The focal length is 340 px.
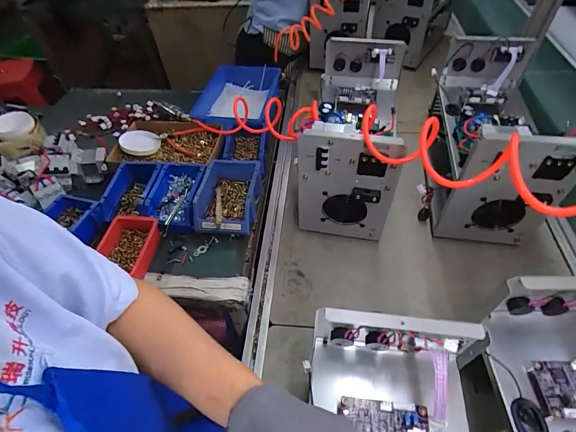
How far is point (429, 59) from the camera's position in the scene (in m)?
1.26

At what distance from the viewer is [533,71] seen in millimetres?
1008

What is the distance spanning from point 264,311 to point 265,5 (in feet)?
3.36

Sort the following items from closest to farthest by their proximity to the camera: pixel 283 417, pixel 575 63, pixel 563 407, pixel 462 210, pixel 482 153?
pixel 283 417, pixel 563 407, pixel 482 153, pixel 462 210, pixel 575 63

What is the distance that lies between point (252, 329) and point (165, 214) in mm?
328

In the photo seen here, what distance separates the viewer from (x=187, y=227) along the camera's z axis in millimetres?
735

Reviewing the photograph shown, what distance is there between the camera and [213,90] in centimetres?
109.5

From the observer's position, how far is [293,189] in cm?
81.9

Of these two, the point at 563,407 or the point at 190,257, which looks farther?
the point at 190,257

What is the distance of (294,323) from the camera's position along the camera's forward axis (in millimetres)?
636

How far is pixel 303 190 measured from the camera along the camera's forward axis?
0.67 metres

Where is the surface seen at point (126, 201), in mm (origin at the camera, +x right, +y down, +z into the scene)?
(-380, -35, 792)

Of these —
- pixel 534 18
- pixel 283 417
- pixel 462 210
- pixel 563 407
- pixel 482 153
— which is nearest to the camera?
pixel 283 417

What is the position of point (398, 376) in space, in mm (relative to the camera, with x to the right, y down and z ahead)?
(159, 231, 481)

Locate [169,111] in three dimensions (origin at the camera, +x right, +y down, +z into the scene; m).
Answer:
(-0.363, -0.320, 1.023)

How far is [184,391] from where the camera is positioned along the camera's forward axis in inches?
12.29

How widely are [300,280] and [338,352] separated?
237 millimetres

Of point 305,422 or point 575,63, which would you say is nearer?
point 305,422

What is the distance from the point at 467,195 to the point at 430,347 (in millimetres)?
371

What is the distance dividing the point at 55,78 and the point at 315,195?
7.216 feet

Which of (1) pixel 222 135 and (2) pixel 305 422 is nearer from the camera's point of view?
(2) pixel 305 422

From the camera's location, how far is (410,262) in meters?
0.73

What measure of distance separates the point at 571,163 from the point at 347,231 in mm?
393
